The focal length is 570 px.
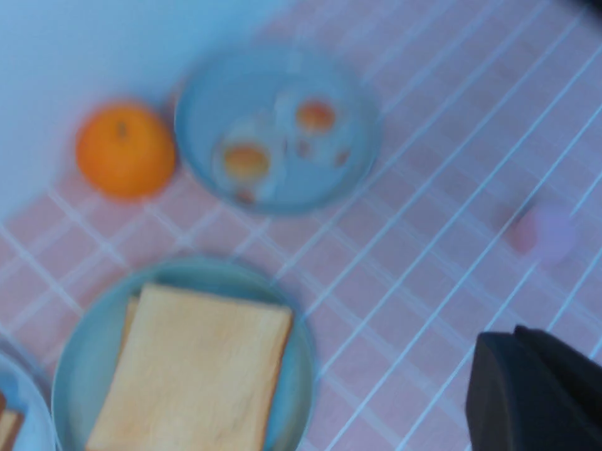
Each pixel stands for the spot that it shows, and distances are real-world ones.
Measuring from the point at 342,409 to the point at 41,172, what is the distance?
0.32m

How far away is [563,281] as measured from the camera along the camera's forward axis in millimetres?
544

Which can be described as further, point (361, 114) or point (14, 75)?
point (361, 114)

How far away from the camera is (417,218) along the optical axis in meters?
0.56

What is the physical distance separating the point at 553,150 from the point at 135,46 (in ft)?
1.46

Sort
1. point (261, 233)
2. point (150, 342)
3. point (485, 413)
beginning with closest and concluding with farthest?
point (485, 413) → point (150, 342) → point (261, 233)

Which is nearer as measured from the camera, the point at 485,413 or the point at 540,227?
the point at 485,413

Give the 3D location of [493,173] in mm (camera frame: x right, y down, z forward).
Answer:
(201, -54, 598)

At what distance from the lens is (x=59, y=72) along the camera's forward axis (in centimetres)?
43.8

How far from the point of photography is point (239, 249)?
19.92 inches

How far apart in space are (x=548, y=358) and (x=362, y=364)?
0.38 meters

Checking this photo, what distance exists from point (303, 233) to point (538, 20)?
45.1 centimetres

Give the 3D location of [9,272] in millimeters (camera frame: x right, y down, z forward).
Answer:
(-238, 38, 460)

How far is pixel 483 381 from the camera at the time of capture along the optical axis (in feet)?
0.35

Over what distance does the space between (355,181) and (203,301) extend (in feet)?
0.67

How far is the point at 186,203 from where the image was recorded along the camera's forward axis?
0.52 meters

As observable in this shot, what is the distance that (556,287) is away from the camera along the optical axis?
0.54m

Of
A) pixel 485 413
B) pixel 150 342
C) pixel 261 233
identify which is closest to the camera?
pixel 485 413

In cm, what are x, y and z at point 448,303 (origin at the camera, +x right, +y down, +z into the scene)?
(13.3, 7.1, 51.3)

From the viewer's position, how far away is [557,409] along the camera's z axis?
3.52 inches

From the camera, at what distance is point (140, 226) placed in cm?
50.1

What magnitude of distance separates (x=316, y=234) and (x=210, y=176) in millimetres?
112

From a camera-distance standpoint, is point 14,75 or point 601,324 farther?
point 601,324
